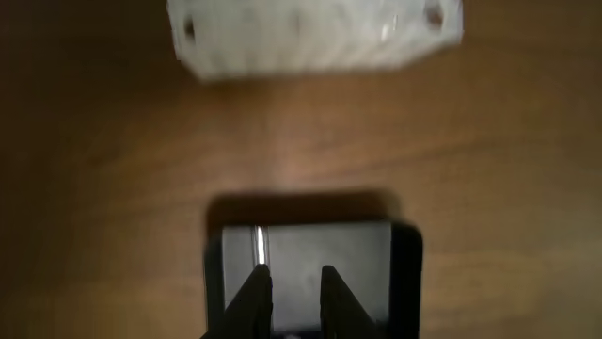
Q1. So how far away from us is the rack at (315,34) in this picture?
A1. That's 7.9 inches.

Q2. Which is more close to camera, the tray at (357,264) or the surface at (104,110)?
A2. Should be the surface at (104,110).

Q3. distance from camera to the tube at (259,247)?
A3. The tube at (259,247) sits about 11.1 inches away.

Q4. Any idea how far the surface at (294,311) is from the tray at (357,264)?
A4. ~3.0 inches

Q5. what depth is the surface at (27,49) at
A5. That's 9.6 inches.

Q6. More than 5.5 inches between the camera and the surface at (137,151)?
A6. yes

